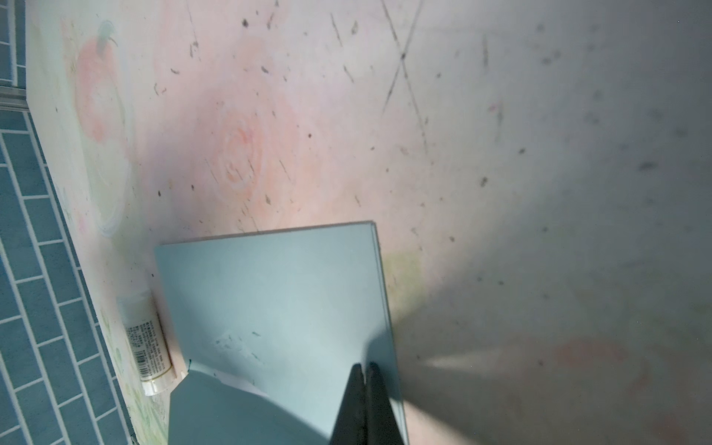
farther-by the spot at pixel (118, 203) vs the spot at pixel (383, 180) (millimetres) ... 179
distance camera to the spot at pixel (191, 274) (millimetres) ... 180
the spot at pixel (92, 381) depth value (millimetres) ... 559
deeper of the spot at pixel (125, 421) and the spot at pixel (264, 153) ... spot at pixel (125, 421)
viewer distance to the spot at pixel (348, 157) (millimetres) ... 85
